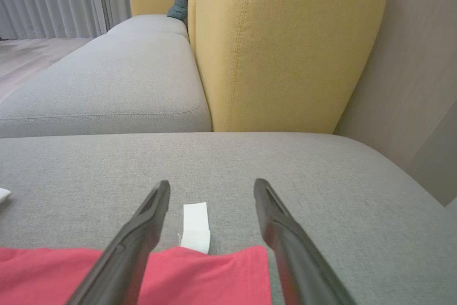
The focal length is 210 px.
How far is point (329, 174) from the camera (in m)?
0.296
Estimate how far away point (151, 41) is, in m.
1.008
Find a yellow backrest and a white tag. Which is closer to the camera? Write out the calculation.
Yellow backrest: pixel (282, 49), depth ≈ 38.7 cm
White tag: pixel (196, 237), depth ≈ 19.6 cm
Depths: 19.6 < 38.7
Closer to the camera: white tag
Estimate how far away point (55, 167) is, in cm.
27.2
